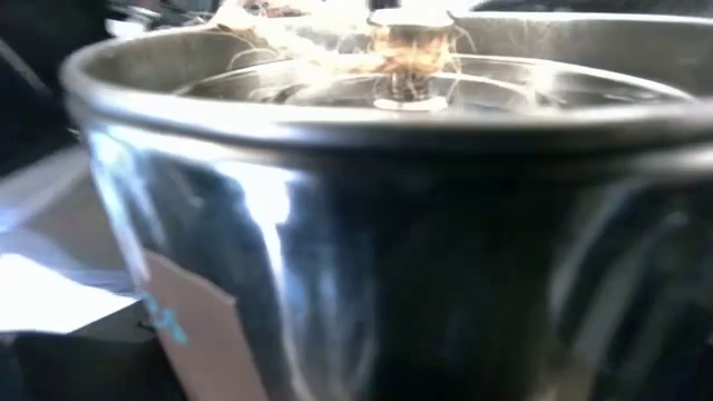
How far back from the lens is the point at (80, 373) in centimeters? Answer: 4.3
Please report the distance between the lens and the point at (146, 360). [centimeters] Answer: 5.6
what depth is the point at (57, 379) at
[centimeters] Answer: 4.0
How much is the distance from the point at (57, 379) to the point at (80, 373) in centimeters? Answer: 0.3
